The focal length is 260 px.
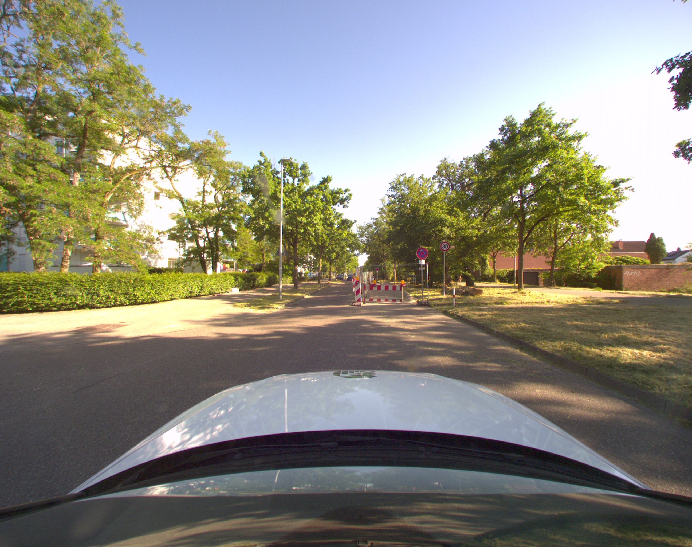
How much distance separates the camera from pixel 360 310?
10959 mm

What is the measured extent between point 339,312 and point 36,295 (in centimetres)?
1193

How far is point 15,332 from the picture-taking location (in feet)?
25.0

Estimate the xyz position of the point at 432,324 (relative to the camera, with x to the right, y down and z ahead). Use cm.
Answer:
(248, 157, 790)

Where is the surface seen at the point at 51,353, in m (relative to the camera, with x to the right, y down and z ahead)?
(-6.49, 1.74, 5.62)

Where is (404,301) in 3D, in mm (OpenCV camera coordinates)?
(3012, 1644, 14558)

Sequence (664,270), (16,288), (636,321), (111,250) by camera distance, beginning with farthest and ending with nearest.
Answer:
(664,270) → (111,250) → (16,288) → (636,321)

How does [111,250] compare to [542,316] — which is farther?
[111,250]

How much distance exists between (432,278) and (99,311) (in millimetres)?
24649

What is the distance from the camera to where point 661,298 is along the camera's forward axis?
13.1m

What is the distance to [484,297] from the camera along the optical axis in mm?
14112

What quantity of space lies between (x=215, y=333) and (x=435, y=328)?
244 inches

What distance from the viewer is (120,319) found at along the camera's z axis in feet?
31.1

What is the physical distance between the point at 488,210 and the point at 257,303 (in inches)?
861

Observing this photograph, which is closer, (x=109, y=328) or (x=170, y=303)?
(x=109, y=328)

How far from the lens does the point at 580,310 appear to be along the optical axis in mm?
9100

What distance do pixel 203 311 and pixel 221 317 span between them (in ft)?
6.75

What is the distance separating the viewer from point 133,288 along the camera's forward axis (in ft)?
40.2

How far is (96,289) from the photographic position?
11.2 m

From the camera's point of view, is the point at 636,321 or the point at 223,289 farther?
the point at 223,289

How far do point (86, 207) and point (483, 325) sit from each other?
19517 mm

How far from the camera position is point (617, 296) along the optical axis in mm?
14846

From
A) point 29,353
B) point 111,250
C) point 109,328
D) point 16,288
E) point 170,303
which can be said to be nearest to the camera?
point 29,353
